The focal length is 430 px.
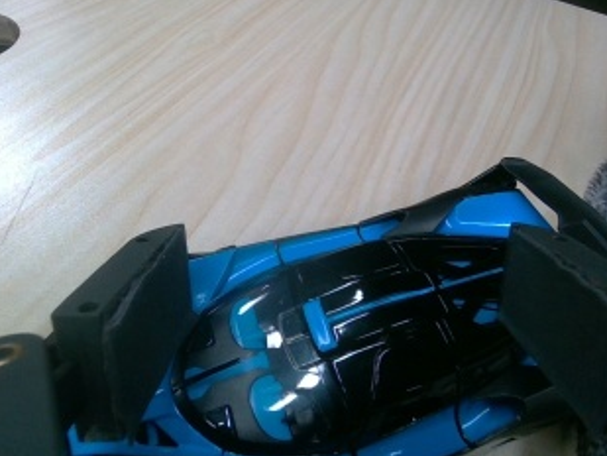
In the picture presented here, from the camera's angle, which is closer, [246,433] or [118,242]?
[246,433]

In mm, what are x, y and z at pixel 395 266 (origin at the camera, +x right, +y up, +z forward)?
(24, -10, 109)

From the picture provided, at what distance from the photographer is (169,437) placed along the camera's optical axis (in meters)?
0.080

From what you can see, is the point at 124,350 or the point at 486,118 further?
the point at 486,118

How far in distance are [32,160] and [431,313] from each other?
0.150m

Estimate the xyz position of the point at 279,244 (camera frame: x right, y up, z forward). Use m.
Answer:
(-0.006, -0.004, 0.114)

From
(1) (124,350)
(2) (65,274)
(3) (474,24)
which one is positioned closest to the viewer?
(1) (124,350)

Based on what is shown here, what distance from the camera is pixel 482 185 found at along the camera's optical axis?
5.15 inches

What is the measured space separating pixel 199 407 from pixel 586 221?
94 millimetres

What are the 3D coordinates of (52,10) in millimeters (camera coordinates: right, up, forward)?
(-132, 114, 221)

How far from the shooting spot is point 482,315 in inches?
3.71

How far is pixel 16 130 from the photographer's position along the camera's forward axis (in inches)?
6.53

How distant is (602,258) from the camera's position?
75mm

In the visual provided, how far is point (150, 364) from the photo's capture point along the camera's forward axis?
7.3 centimetres

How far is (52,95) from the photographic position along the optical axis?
0.590ft

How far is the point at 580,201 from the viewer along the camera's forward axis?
0.103 m

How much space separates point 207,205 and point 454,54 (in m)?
0.168

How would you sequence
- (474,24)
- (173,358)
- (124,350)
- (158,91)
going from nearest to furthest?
(124,350) → (173,358) → (158,91) → (474,24)

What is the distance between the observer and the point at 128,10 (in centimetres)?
22.7

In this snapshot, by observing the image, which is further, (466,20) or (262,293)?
(466,20)

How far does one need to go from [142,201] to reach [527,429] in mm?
132

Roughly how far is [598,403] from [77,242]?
0.141 metres

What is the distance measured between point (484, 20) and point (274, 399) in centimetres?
26.5
